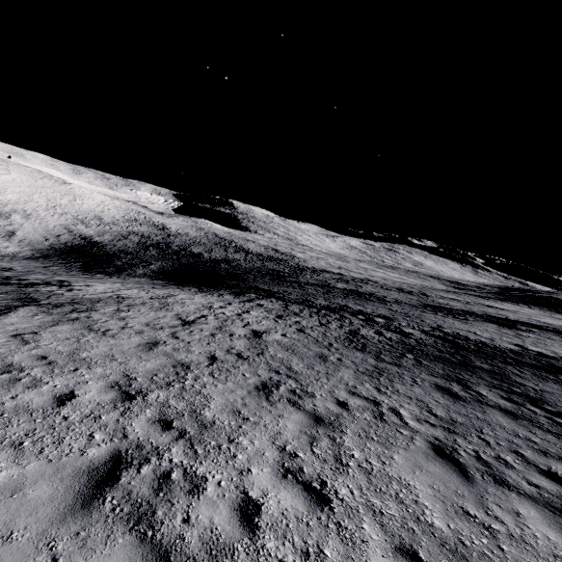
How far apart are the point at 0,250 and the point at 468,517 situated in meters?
76.1

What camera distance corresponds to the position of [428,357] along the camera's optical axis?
44.1 ft

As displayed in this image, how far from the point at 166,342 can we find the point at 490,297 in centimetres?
7282

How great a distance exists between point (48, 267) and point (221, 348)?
1940 inches

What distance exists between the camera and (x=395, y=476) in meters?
5.11

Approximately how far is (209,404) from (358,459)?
312 cm

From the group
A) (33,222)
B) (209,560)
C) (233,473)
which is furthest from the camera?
(33,222)

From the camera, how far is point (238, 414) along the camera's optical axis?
20.9 feet

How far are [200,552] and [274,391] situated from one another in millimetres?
4494

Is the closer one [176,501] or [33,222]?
[176,501]

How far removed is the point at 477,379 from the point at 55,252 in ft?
246

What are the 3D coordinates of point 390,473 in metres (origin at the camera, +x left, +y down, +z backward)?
(-1.85, 3.24, -5.17)

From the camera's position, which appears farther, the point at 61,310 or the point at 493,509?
the point at 61,310

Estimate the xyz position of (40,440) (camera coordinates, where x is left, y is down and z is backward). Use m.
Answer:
(3.49, 2.31, -4.65)

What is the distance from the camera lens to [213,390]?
7265 millimetres

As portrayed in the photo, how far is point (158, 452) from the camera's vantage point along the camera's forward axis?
4.80 meters

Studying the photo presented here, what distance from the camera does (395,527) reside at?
406 centimetres

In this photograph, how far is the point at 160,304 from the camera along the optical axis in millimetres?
17949

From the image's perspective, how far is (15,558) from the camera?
299 cm

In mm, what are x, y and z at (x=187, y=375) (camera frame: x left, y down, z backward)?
(2346, 2394, -7926)

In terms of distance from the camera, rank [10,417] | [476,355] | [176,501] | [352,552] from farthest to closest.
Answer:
[476,355], [10,417], [176,501], [352,552]

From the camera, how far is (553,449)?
21.9 ft

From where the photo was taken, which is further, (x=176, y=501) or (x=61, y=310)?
(x=61, y=310)
